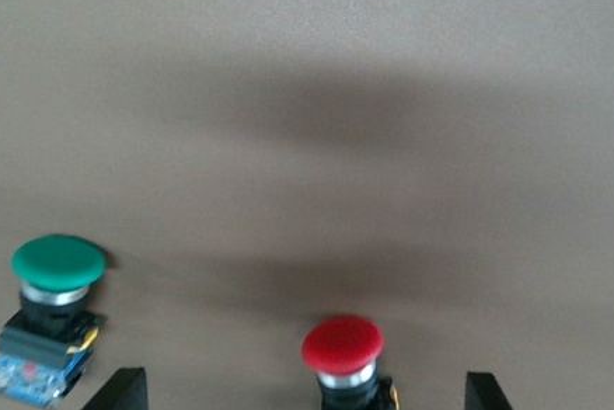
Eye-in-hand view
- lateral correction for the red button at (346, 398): right
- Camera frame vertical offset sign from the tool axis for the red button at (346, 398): down
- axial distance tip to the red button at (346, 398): 8 centimetres
